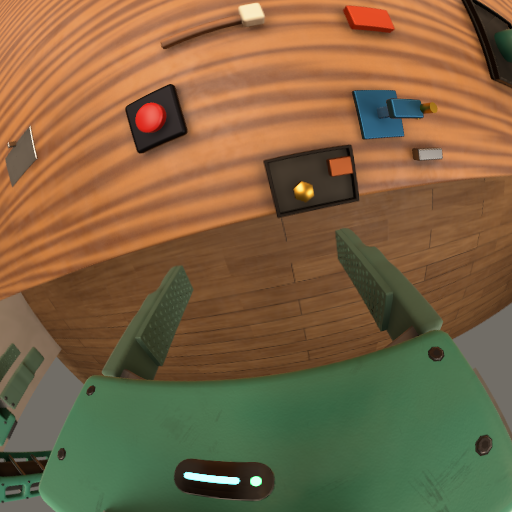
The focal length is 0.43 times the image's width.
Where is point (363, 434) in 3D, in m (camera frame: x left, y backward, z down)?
(-0.019, -0.026, 0.031)

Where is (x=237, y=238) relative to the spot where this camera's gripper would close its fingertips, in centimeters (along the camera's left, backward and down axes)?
(10.4, -106.3, -10.1)

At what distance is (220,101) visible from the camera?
29.6 centimetres

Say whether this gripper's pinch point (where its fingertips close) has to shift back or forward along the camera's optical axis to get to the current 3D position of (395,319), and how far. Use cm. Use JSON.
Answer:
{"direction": "back", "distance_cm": 7.4}

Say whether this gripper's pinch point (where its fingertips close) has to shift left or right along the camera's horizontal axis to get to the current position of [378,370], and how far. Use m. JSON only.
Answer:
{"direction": "right", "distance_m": 0.023}

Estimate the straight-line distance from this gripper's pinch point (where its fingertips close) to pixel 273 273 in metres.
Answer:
1.17

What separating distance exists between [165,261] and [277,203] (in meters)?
1.11

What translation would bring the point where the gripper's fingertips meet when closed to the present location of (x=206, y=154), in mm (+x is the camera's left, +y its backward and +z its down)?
(86, -192, -175)

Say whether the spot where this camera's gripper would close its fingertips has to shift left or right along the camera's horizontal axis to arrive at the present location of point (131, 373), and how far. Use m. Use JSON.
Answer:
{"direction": "left", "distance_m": 0.053}

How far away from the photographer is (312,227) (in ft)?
3.84

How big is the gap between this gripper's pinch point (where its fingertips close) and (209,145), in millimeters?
276

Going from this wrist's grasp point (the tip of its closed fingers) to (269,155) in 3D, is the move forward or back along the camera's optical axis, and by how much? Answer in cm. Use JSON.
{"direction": "forward", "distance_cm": 19.3}

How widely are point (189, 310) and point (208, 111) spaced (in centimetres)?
136.6

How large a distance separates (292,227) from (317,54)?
94.7 centimetres

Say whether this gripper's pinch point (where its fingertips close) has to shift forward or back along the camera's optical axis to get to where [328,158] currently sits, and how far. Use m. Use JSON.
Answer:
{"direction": "forward", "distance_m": 0.184}

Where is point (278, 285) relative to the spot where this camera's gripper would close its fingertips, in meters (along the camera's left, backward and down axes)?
(-0.136, -1.201, 0.178)

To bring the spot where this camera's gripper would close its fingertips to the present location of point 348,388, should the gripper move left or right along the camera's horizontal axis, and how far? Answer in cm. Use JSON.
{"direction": "right", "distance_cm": 1.6}

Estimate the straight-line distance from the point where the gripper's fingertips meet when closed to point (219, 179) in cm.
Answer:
26.0

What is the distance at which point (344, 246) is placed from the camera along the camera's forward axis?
120 millimetres

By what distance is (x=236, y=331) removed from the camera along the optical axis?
154.2 centimetres
